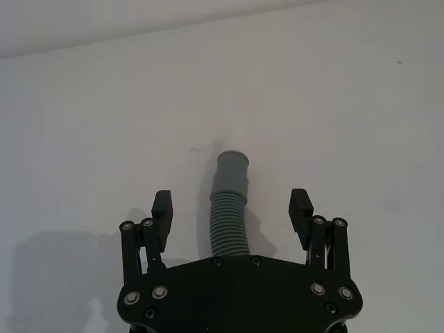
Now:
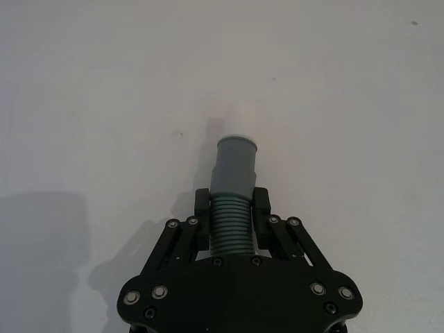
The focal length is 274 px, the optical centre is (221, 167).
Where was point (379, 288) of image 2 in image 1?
[356, 278]
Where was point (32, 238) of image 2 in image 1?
[78, 230]
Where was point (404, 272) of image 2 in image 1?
[379, 266]
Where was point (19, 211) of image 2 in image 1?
[70, 209]
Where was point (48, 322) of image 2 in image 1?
[88, 294]
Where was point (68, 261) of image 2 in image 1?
[104, 248]
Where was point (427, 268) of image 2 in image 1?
[400, 264]
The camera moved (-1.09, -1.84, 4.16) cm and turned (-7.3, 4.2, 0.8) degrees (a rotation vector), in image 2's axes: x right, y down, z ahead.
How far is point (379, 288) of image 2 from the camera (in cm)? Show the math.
Match in image 1: (356, 278)
Lens distortion: small
Without the rotation = (356, 278) rotated by (7.3, -4.2, -0.8) degrees = (328, 235)
Parallax in y = 235 - 288 = -53 px
Pixels from centre = 235 - 167 = 68 px
Depth = (focal length * move down - pixels from centre * move ahead) / parallax = (274 * (-1.84) - 68 * 4.16) / (-53) = (-504.16 - 282.88) / (-53) = -787.04 / (-53) = 14.8 cm
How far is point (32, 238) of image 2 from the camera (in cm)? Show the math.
Match in image 1: (78, 230)
Lens distortion: small
Without the rotation = (78, 230) rotated by (7.3, -4.2, -0.8) degrees = (56, 198)
Parallax in y = 198 - 238 = -40 px
Pixels from centre = 198 - 167 = 31 px
Depth = (focal length * move down - pixels from centre * move ahead) / parallax = (274 * (-1.84) - 31 * 4.16) / (-40) = (-504.16 - 128.96) / (-40) = -633.12 / (-40) = 15.8 cm
